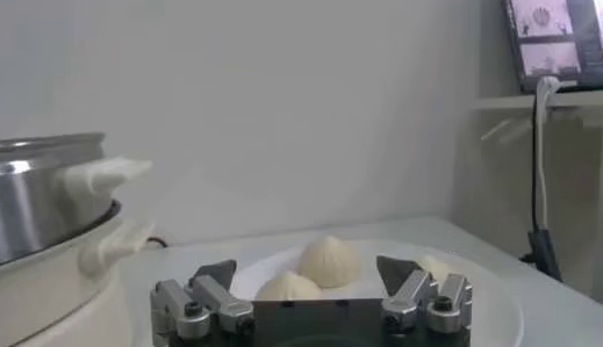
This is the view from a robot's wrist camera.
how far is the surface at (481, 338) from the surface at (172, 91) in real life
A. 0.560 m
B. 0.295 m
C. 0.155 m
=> A
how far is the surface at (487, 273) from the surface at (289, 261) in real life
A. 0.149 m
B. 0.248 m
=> B
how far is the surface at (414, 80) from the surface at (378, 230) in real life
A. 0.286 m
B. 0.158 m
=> A
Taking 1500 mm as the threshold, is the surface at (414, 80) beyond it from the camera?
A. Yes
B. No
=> B
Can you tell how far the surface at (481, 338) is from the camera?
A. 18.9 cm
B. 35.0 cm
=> B
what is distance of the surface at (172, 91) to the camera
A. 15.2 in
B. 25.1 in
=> B
